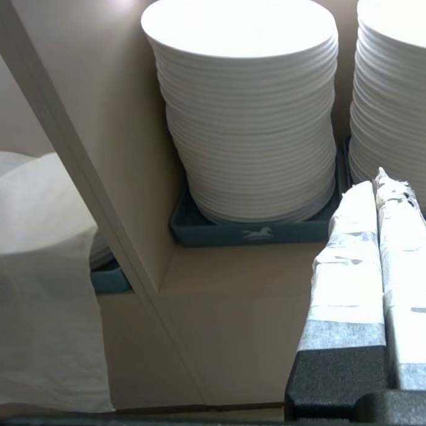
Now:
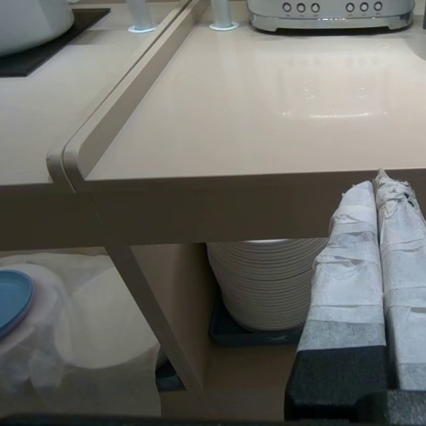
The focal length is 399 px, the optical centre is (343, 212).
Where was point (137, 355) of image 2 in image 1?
[66, 238]
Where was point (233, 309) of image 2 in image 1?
[201, 194]
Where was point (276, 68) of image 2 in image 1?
out of view
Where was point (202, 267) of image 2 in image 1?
[160, 134]
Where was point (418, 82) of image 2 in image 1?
out of view
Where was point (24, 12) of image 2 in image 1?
out of view
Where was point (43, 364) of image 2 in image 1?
out of view
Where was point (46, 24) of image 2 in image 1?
out of view
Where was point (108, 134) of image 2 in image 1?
out of view
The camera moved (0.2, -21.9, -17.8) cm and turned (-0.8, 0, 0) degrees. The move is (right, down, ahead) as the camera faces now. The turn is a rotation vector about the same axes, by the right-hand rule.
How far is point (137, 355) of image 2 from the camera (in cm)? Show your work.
In image 1: (66, 238)
Lens distortion: small
With the camera's turn undone = (66, 238) rotated by (0.8, 0, 0) degrees = (66, 232)
Disparity in y = 232 - 355 = -123 px
Pixels from centre = 232 - 212 = 20 px
Depth = (focal length * move down - pixels from centre * move ahead) / disparity = (399 * (-21.9) - 20 * (-17.8)) / (-123) = (-8738.1 - (-356)) / (-123) = -8382.1 / (-123) = 68.1 cm
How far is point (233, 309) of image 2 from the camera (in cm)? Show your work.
In image 1: (201, 194)
Lens distortion: small
With the camera's turn undone = (201, 194) rotated by (0.8, 0, 0) degrees = (201, 188)
Disparity in y = 188 - 309 = -121 px
Pixels from centre = 188 - 212 = -24 px
Depth = (focal length * move down - pixels from centre * move ahead) / disparity = (399 * (-21.9) - (-24) * (-17.8)) / (-121) = (-8738.1 - 427.2) / (-121) = -9165.3 / (-121) = 75.7 cm
